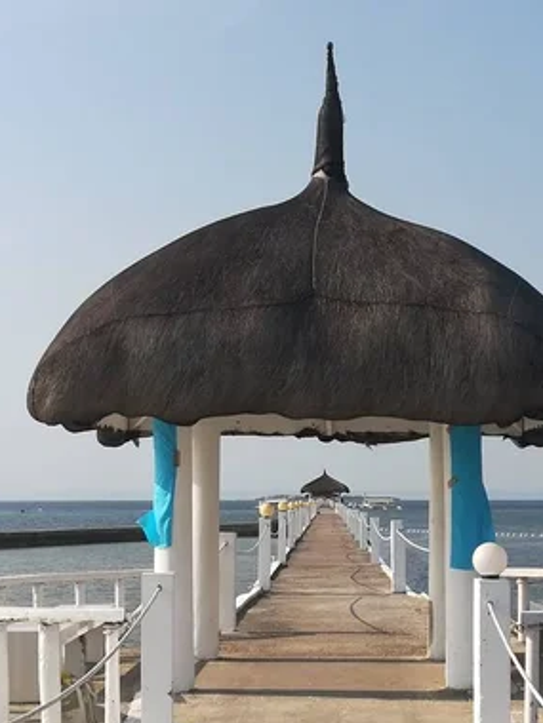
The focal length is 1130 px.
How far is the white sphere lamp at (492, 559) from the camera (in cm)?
730.5
